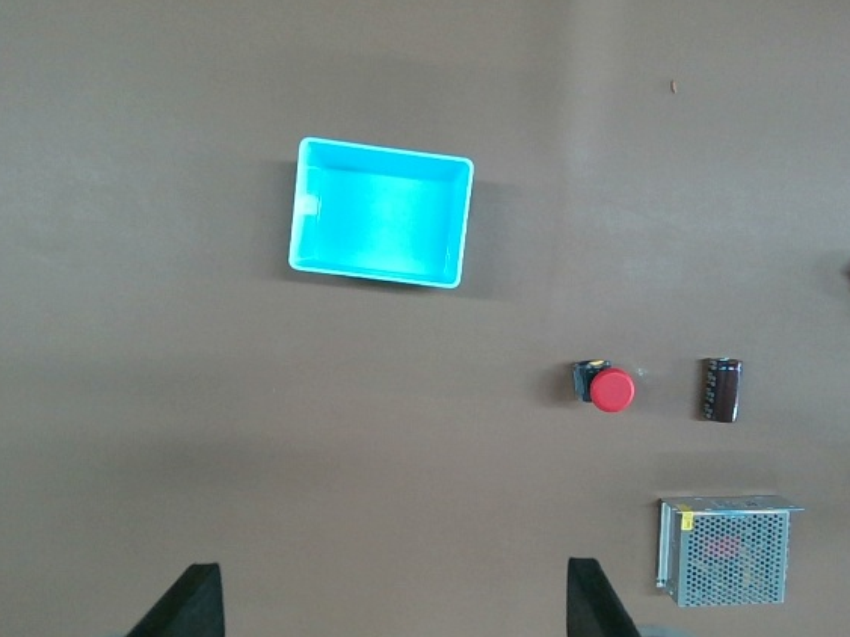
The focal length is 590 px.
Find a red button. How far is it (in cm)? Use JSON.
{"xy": [613, 388], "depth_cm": 50.1}
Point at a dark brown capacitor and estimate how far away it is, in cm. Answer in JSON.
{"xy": [723, 373], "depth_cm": 56.2}
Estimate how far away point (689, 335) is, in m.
0.579
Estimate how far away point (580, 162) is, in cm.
55.4
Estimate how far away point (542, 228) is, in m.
0.560
